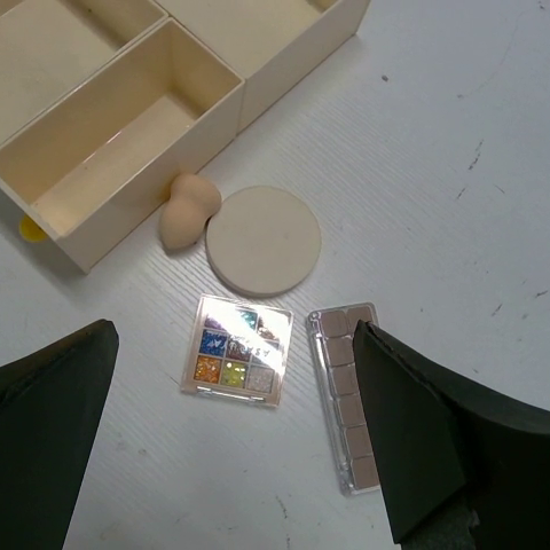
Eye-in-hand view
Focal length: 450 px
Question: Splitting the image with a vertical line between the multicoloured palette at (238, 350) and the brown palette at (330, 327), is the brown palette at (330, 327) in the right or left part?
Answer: right

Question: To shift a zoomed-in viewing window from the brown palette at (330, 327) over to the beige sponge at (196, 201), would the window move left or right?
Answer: left

